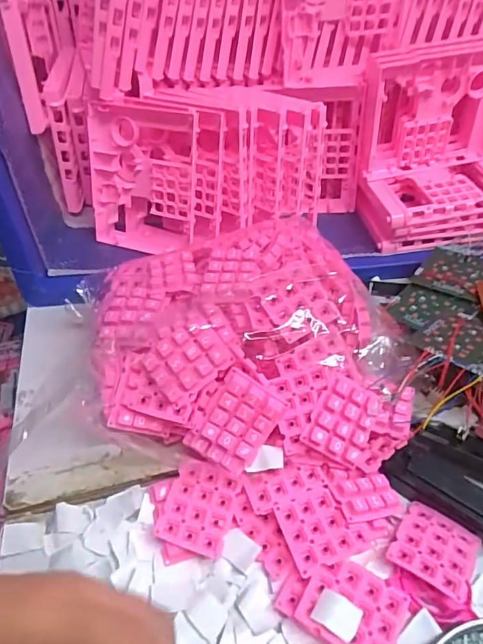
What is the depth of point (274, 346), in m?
0.354
